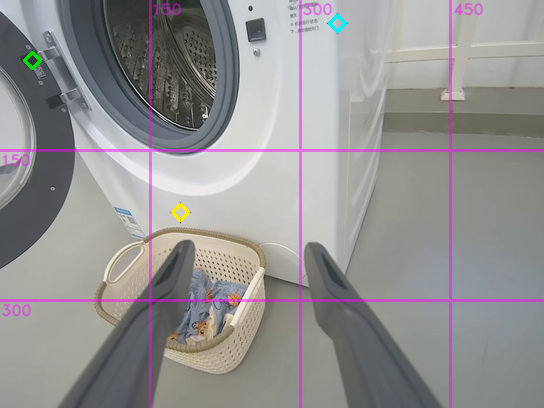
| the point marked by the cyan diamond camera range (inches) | 10.4 |
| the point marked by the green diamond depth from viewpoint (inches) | 15.9 |
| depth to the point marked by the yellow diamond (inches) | 22.1 |
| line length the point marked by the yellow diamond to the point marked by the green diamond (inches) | 14.3 |
